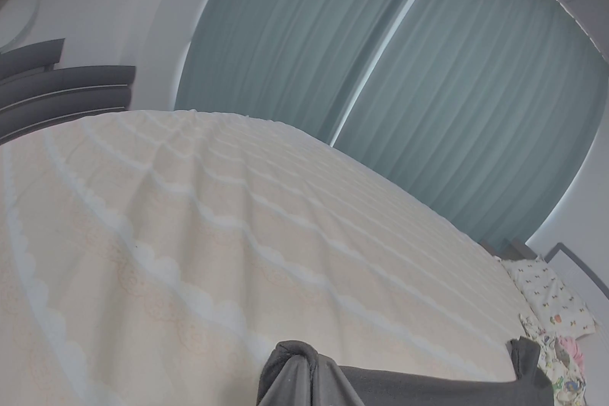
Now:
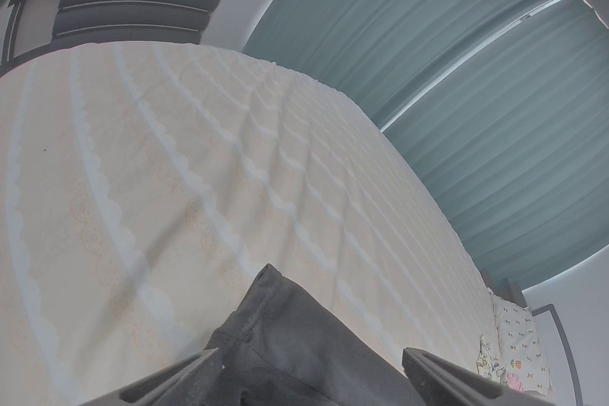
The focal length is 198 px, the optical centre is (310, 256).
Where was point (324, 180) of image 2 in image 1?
[279, 228]
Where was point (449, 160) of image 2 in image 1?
[407, 148]
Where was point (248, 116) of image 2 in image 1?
[150, 177]
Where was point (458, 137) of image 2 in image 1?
[407, 122]
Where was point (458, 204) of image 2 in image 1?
[433, 187]
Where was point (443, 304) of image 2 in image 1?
[479, 311]
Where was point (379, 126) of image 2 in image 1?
[327, 141]
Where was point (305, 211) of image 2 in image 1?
[258, 299]
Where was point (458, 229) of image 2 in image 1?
[442, 211]
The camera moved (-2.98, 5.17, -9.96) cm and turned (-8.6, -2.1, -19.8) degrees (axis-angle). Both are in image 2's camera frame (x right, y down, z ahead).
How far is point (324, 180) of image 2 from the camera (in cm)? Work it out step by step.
Match in image 1: (279, 228)
Lens distortion: small
Without the rotation = (279, 228) rotated by (8.6, 2.1, 19.8) degrees = (302, 190)
Shift in x = 302 - 324 = -22 px
Pixels from centre = 302 - 310 = -8 px
Depth = (focal length × move right - pixels from centre × move ahead) / shift = (198 × (-2.98) - (-8) × (-9.96)) / (-22) = (-590.04 - 79.68) / (-22) = -669.72 / (-22) = 30.4 cm
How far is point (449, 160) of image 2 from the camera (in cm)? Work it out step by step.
Match in image 1: (407, 148)
Lens distortion: too large to triangulate
Depth ≈ 112.8 cm
